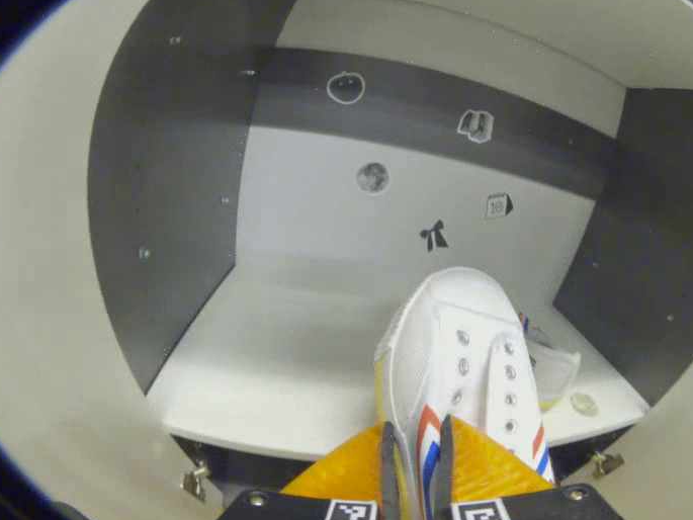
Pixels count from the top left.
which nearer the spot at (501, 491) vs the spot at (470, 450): The spot at (501, 491).
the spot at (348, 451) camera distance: 8.6 centimetres.
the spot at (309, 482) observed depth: 6.7 centimetres.
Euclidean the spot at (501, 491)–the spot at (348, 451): 5.0 centimetres.
